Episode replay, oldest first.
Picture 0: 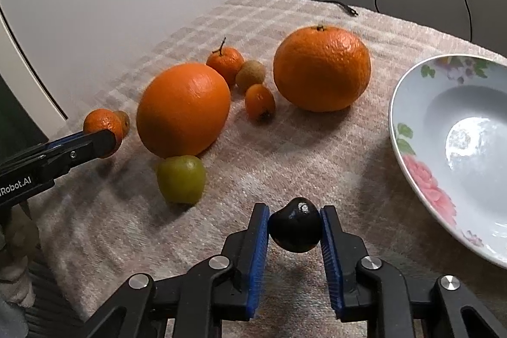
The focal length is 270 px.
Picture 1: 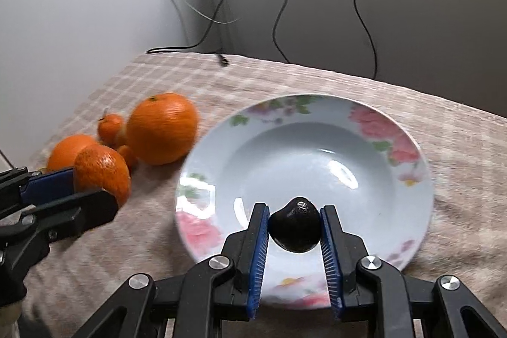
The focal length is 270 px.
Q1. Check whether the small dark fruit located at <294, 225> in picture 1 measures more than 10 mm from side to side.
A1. Yes

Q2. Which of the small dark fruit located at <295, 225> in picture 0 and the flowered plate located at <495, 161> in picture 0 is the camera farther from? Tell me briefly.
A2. I think the flowered plate.

